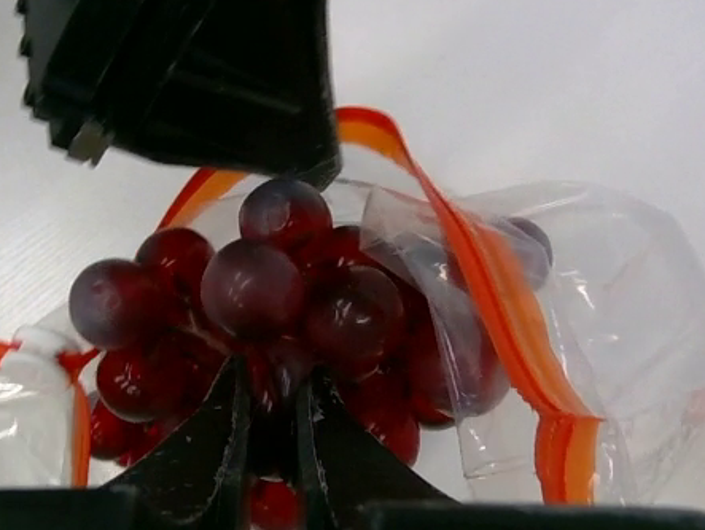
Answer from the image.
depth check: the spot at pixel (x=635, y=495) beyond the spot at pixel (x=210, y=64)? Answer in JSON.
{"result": true}
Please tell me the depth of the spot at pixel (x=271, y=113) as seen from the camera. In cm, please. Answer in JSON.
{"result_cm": 17.0}
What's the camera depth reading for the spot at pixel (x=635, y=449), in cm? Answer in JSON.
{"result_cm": 32.0}
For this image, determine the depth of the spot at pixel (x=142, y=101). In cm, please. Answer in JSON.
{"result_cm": 13.6}
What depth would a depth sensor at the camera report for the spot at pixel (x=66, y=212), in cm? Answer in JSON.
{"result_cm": 32.2}
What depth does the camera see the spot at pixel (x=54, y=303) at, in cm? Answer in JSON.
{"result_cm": 30.5}
